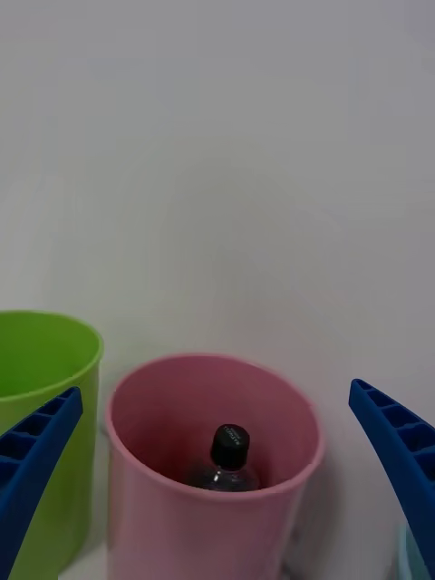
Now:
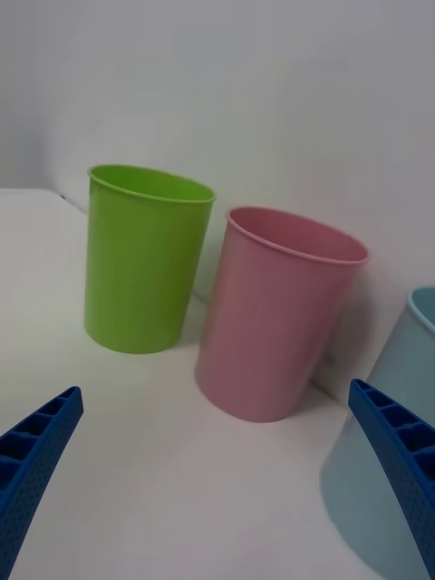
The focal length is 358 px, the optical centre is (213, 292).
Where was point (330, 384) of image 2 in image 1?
[297, 564]
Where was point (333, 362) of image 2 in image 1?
[295, 535]
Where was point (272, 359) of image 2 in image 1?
out of view
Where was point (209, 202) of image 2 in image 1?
[86, 372]
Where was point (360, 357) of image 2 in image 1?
[329, 532]
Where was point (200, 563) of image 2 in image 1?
out of view
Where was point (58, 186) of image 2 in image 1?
out of view
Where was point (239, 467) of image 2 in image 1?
out of view
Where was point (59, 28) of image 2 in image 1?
out of view
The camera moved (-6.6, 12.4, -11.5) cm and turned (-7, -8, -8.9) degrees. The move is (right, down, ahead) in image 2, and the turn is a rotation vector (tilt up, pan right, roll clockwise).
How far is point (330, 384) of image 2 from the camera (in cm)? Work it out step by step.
Match in image 1: (297, 564)
Lens distortion: too large to triangulate
Estimated depth ~ 50.9 cm
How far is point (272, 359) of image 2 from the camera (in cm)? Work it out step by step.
Match in image 1: out of view, so can't triangulate
Estimated depth ~ 38.8 cm
